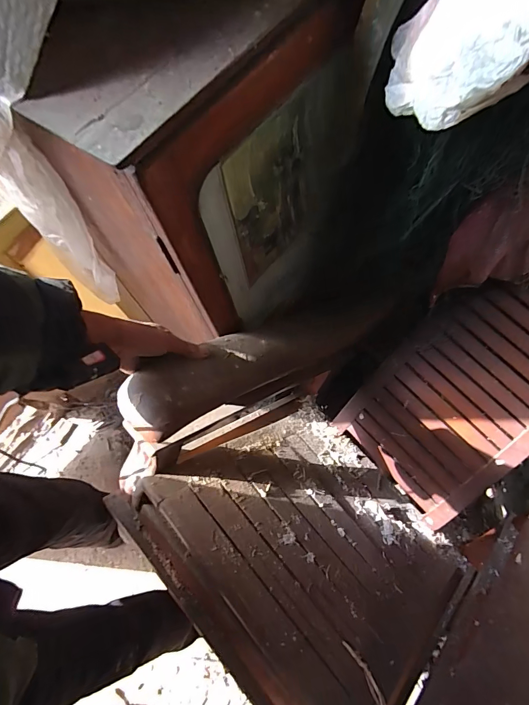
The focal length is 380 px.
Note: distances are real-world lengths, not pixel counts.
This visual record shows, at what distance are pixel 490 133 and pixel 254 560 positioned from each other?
2.318ft

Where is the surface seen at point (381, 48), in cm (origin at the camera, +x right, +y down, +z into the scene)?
(14.4, -33.8, 49.3)

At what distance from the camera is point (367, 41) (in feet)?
1.62

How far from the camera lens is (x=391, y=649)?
1.787 ft

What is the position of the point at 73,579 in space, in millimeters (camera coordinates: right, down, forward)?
(-561, 698, 1125)

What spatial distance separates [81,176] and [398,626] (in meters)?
0.82

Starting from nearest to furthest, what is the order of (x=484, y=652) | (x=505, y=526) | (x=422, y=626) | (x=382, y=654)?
(x=484, y=652), (x=382, y=654), (x=422, y=626), (x=505, y=526)

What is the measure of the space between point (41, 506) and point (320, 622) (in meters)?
0.51

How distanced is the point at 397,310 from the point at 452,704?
0.70 m

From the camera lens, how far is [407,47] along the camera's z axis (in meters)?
0.46

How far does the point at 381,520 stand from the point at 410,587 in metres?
0.15

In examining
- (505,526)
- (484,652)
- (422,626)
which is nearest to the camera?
(484,652)

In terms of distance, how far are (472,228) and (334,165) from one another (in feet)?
0.80

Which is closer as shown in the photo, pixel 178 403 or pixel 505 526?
pixel 178 403

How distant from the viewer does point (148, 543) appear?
0.74 metres

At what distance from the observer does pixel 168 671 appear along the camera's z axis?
39.79 inches

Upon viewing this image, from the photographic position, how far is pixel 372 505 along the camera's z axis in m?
0.79

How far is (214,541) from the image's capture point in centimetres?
60.5

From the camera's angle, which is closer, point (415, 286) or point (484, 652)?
point (484, 652)

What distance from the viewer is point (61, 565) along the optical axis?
117.9 cm

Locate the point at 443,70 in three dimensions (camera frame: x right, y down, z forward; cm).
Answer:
(18.1, -26.6, 40.4)

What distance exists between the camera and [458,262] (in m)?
0.67

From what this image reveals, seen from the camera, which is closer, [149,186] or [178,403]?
[149,186]
